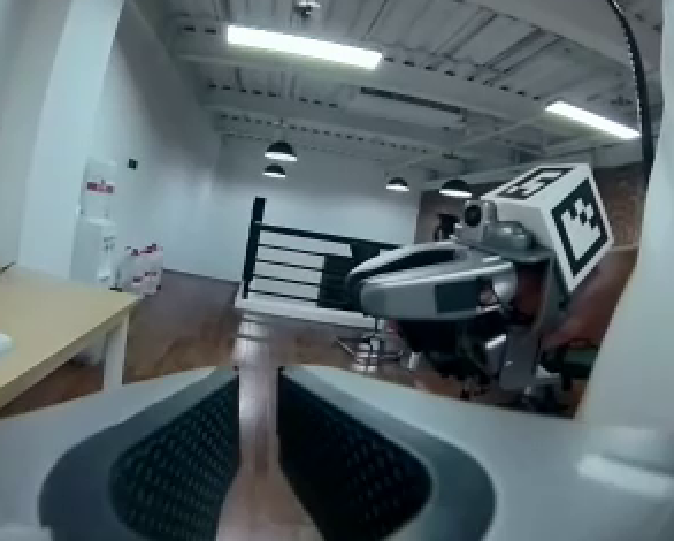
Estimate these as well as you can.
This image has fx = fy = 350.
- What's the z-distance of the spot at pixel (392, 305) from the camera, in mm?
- 226 millimeters
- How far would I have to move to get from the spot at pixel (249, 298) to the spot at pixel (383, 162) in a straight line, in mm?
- 2357 millimeters
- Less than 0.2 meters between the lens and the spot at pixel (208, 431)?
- yes
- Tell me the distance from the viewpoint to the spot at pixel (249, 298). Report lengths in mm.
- 3446 millimeters
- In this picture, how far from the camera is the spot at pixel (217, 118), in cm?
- 383.4 centimeters
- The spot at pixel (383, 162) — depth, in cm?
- 431.7 centimeters
